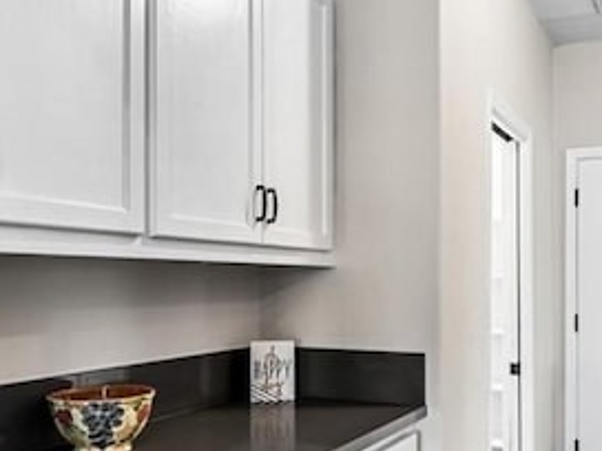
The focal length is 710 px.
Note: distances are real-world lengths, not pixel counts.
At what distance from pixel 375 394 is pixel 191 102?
3.63 ft

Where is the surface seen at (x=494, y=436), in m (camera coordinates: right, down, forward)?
(1.12, 1.22, 3.98)

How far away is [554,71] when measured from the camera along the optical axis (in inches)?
161

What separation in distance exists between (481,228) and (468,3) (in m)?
0.81

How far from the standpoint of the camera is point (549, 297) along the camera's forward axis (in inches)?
148

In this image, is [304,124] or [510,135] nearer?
[304,124]

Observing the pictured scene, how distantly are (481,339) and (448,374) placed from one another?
408 mm

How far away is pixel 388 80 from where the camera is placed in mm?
2334

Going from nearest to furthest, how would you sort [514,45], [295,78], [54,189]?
[54,189]
[295,78]
[514,45]

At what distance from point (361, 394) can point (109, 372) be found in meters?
0.82

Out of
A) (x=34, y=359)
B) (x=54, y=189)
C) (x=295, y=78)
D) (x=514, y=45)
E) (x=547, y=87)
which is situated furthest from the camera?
(x=547, y=87)

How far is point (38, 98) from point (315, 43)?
3.81 feet

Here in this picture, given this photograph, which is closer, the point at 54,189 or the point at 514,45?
the point at 54,189

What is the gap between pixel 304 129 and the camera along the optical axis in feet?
7.34

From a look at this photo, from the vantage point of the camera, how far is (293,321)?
2.43m

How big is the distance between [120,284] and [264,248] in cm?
40

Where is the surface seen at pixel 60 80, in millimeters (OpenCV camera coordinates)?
(-450, -270, 1390)

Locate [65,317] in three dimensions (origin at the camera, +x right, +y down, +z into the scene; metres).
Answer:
(-0.58, 0.23, 1.77)

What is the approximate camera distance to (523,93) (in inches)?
134

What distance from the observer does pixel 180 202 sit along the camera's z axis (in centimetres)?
169

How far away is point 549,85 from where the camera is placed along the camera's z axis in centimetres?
402

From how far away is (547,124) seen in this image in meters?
3.95

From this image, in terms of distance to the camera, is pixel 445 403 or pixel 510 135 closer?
pixel 445 403
